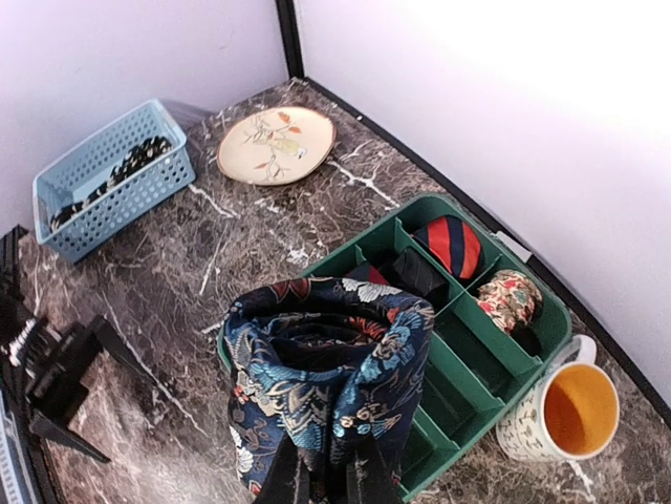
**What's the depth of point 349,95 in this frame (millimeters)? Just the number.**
664

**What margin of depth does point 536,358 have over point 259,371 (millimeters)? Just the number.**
219

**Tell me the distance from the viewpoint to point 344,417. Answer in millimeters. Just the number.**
75

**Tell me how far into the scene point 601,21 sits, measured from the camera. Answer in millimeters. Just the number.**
215

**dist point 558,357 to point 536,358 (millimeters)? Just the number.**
23

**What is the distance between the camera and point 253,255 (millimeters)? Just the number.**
489

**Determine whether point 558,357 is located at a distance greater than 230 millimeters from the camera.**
yes

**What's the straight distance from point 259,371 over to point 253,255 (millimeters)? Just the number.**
413

